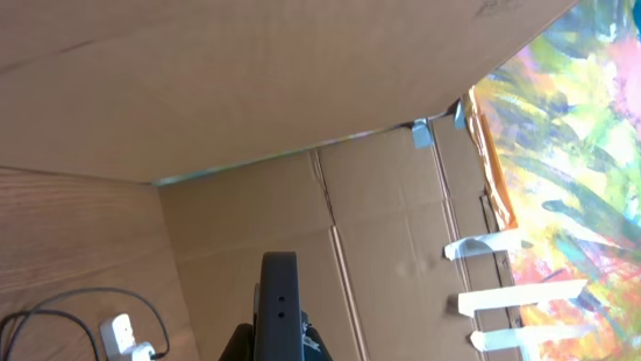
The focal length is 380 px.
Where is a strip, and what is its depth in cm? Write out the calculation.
Pixel: (533, 292)
Endpoints: (459, 305), (583, 288)
Size in the image = √((583 - 459)² + (305 - 288)²) = 125 px
Physical size ≈ 31.3 cm
Depth = focal length · physical size / size in the image = 380 · 31.3 / 125 = 95.2 cm
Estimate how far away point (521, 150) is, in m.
0.95
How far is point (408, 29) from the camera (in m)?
0.40
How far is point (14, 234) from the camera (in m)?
0.49
